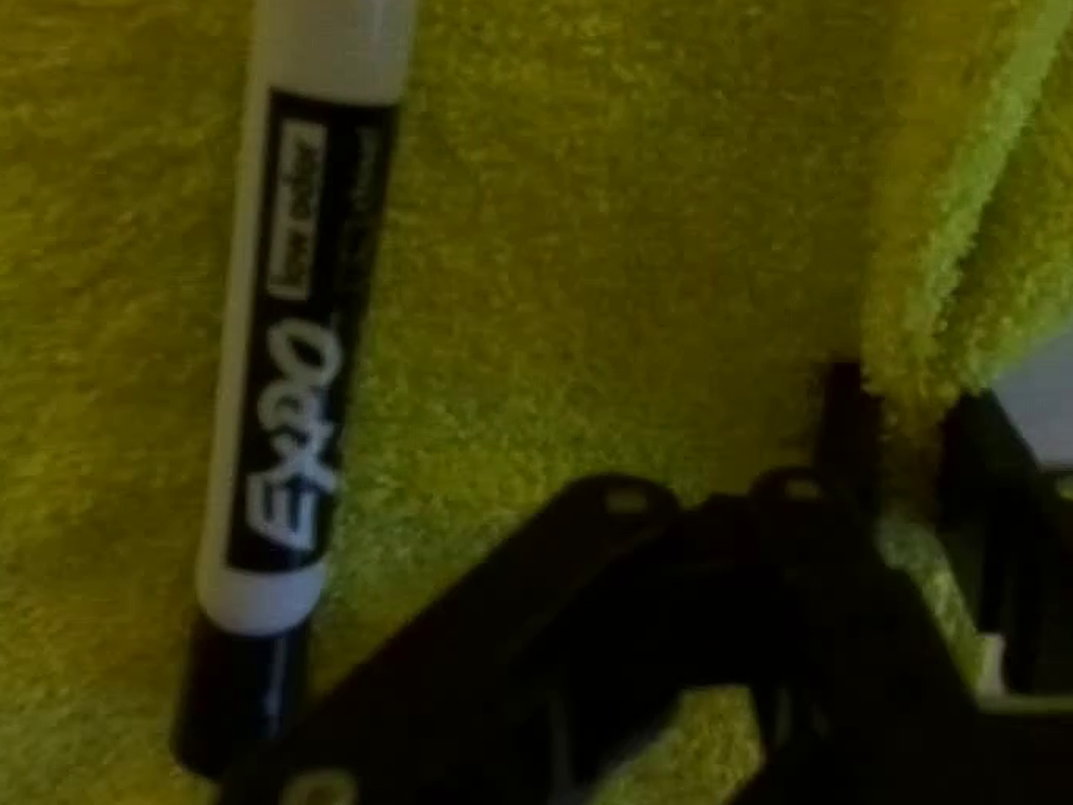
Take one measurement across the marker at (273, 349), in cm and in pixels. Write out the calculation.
Actual size ≈ 1.5 cm
Edge pixels: (223, 344), (354, 359)
Size in the image = √((354 − 223)² + (359 − 344)²) = 132 px
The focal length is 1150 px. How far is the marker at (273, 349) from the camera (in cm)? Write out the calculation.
Depth = focal length × actual size ÷ size in the image = 1150 × 1.5 ÷ 132 = 13.1 cm
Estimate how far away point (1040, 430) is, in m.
0.17
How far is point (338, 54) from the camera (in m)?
0.13
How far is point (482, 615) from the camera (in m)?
0.10
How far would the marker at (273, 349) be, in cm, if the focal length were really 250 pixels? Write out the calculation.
Depth = focal length × actual size ÷ size in the image = 250 × 1.5 ÷ 132 = 2.8 cm
